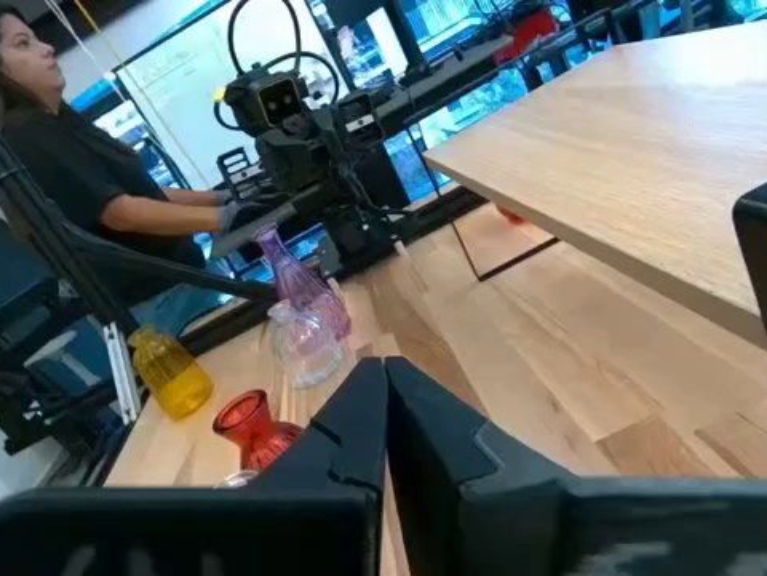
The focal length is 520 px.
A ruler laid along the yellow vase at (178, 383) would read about 11.7cm.
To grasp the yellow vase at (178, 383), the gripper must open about 6.0cm.
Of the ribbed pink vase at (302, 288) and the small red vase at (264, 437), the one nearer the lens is the small red vase.
